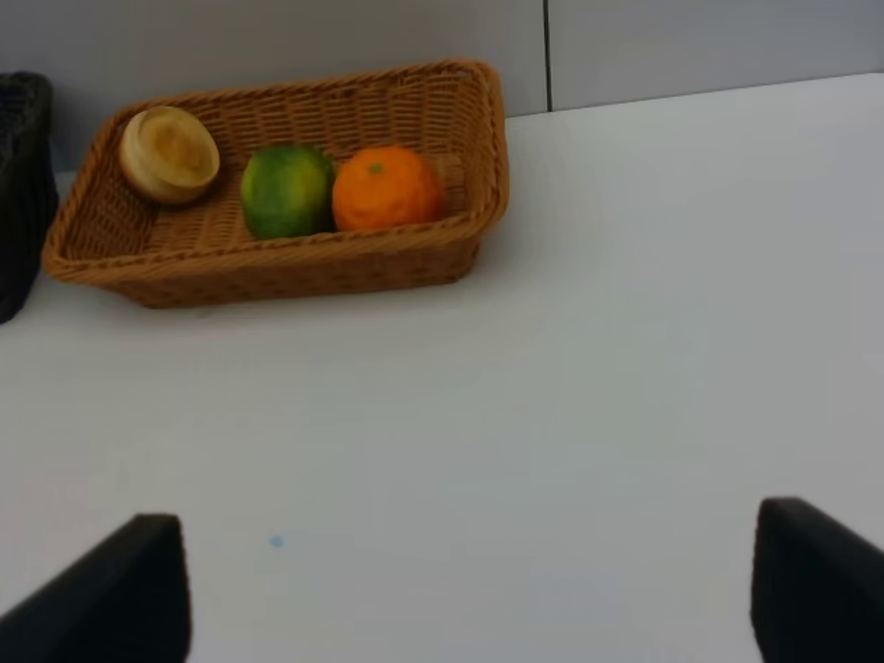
Which one is closer up, the pale peach-like fruit at [169, 154] or the orange at [388, 188]? Return JSON.

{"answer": "orange"}

Guess the length of the light tan basket at [276, 276]. (in meters) Return JSON.

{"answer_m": 0.302}

Quick one: depth of the green fruit at [287, 191]? (in meters) Return JSON.

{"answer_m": 0.539}

